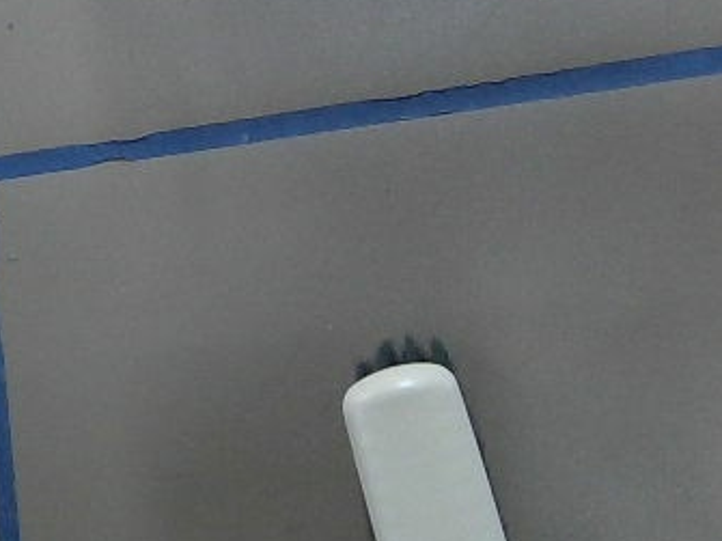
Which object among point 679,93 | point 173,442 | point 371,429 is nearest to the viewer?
point 371,429

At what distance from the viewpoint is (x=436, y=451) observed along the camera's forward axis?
32.2 cm

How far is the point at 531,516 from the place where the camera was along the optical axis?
37.4 cm

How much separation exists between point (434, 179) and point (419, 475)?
0.370 ft

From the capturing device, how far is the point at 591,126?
14.54 inches

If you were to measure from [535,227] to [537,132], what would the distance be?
0.035 m

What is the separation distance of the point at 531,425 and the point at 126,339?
0.158 meters

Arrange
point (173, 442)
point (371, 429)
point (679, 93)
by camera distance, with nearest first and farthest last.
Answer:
point (371, 429) < point (679, 93) < point (173, 442)

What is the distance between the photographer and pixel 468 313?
37.5 cm

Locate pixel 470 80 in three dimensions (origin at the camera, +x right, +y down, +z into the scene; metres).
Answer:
(0.041, -0.071, 0.374)

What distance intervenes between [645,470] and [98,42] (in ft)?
0.867

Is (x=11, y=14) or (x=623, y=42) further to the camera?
(x=11, y=14)

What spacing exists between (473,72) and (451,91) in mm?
11

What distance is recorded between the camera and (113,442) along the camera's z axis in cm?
39.2

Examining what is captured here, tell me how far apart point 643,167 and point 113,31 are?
8.31 inches

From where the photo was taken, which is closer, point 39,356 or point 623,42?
point 623,42

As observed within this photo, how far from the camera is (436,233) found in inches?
14.80

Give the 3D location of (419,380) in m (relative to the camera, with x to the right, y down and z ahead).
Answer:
(0.018, 0.035, 0.324)

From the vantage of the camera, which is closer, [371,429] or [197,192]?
[371,429]

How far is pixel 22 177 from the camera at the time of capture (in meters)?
0.395

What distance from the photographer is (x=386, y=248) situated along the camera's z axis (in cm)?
37.8

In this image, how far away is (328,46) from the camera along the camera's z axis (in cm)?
38.0

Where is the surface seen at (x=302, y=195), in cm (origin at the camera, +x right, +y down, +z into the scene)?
(-2.2, -2.9, 38.2)
